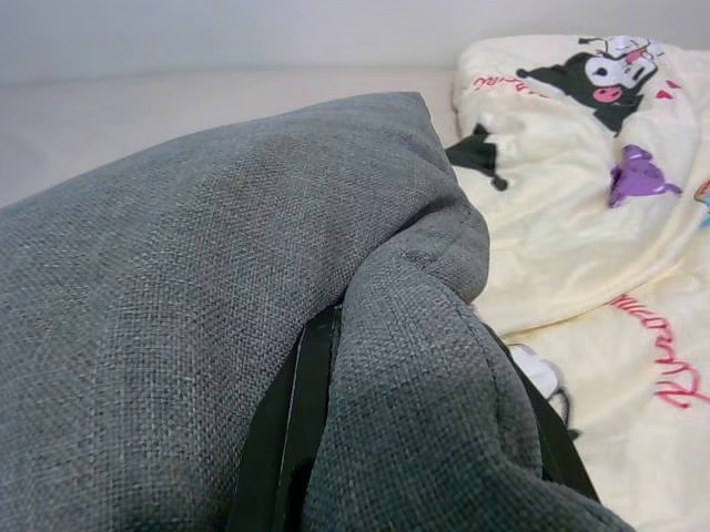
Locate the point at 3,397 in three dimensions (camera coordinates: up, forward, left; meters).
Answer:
(-0.023, 0.073, 0.057)

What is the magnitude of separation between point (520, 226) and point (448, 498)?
46.6 centimetres

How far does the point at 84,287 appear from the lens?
0.08 m

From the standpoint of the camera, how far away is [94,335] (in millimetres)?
76

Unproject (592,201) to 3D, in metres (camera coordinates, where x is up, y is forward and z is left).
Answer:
(0.063, 0.504, -0.267)

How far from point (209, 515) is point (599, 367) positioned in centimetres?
38.8

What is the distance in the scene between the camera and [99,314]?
7.9 cm

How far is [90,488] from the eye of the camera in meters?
0.06

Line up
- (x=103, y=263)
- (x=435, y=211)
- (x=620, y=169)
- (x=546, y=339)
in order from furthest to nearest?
(x=620, y=169) → (x=546, y=339) → (x=435, y=211) → (x=103, y=263)

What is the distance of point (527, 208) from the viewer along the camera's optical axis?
505mm

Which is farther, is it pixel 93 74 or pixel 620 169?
pixel 93 74

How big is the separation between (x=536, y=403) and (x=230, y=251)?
64 millimetres

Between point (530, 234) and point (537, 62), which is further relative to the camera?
point (537, 62)

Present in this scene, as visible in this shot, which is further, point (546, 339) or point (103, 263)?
point (546, 339)

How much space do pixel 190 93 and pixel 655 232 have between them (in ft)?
2.56

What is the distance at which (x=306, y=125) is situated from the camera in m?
0.15

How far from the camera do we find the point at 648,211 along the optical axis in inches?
19.05

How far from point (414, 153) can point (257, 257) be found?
92 mm

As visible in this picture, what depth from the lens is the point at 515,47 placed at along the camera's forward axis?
79.1cm

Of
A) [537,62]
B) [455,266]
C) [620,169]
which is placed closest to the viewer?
[455,266]

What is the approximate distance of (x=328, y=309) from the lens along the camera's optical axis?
0.10 m

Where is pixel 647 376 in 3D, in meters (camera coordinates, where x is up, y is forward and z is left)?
(-0.099, 0.368, -0.241)

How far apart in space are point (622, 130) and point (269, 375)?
2.224 feet
